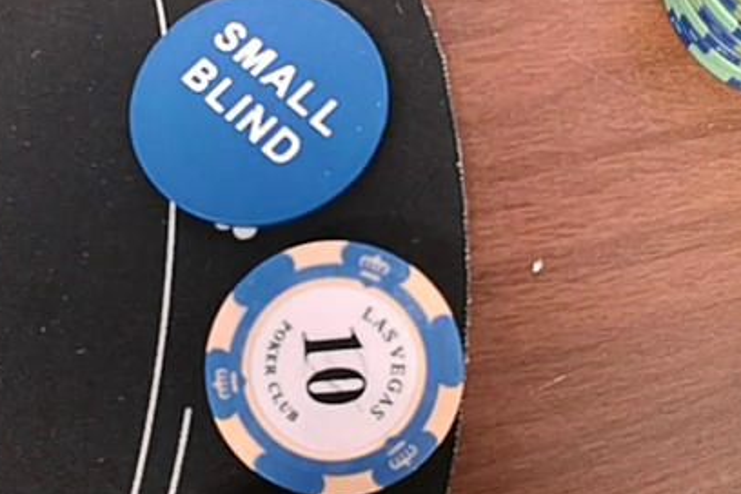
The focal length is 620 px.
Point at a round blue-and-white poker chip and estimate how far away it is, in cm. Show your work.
Pixel: (262, 95)
Edges: (131, 108), (387, 108)
Apparent size = 387 − 131 = 256 px
Actual size ≈ 4.8 cm
Distance = focal length × actual size ÷ apparent size = 620 × 4.8 ÷ 256 = 11.6 cm
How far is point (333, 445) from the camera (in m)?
0.09
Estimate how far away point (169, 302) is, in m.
0.11
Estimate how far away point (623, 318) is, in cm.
10.1
